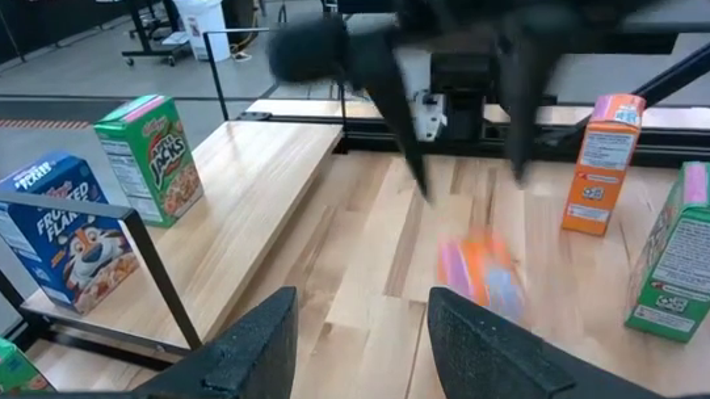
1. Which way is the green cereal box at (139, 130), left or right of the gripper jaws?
Left
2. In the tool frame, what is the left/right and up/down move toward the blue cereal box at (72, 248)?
21.9cm left, 7.8cm down
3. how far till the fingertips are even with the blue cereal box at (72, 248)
22.6cm
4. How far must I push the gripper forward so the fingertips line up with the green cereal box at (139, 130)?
31.7cm
